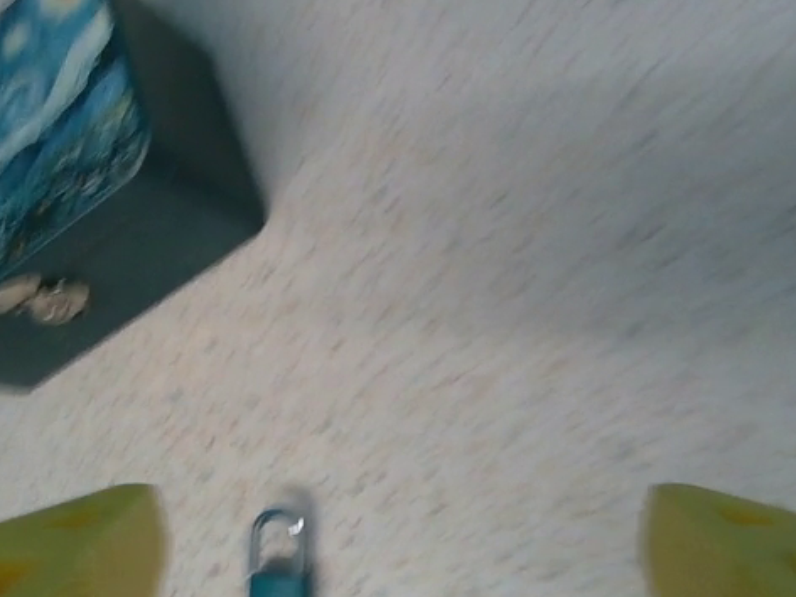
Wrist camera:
Q: Side offset from my fingertips to the painted tin seen at (21, 182)?
[a] right by 5.8 in
[b] left by 5.8 in
A: [b]
Q: What's the hand-relative offset to the small blue padlock seen at (277, 591)?
[a] left by 1.7 in; up by 5.2 in; forward by 3.6 in
[b] left by 1.7 in; down by 5.2 in; forward by 3.6 in
[c] right by 1.7 in; down by 5.2 in; forward by 3.6 in
[d] right by 1.7 in; up by 5.2 in; forward by 3.6 in
A: [b]
Q: What's the forward offset of the painted tin seen at (21, 182) from the fingertips along the tool axis?
[a] 6.8 in
[b] 4.1 in
[c] 2.4 in
A: [a]
